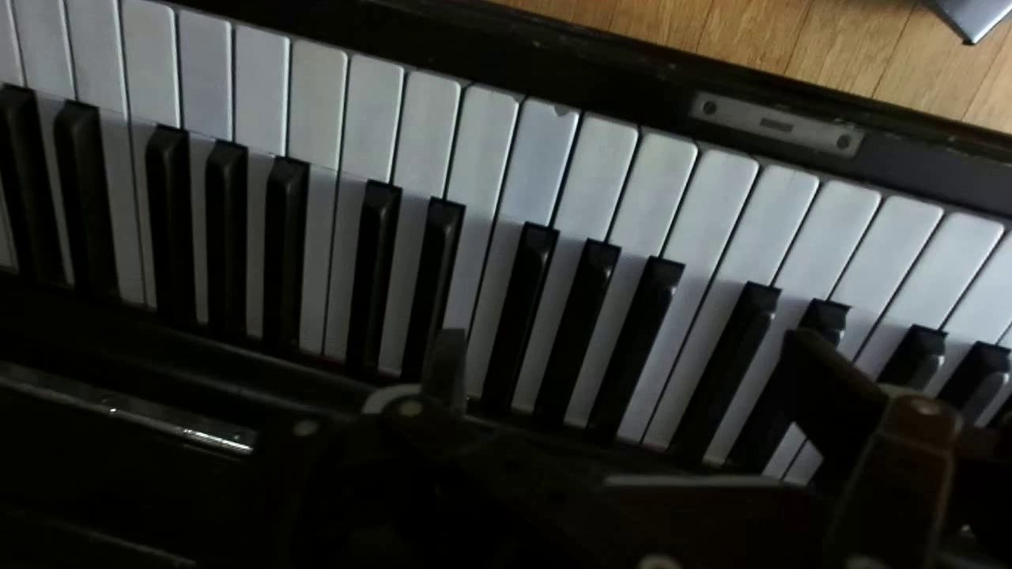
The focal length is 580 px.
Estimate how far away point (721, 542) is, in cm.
8.3
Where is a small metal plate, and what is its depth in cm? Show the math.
Position in the image: (827, 137)
Endpoints: (691, 105), (859, 144)
Size in pixels = √((859 - 691)² + (144 - 105)²) = 172 px
Actual size ≈ 6.8 cm
Depth = focal length × actual size / size in pixels = 580 × 6.8 / 172 = 22.9 cm
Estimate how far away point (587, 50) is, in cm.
23.6
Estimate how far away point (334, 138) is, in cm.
24.0
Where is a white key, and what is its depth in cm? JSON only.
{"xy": [546, 129], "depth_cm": 22.7}
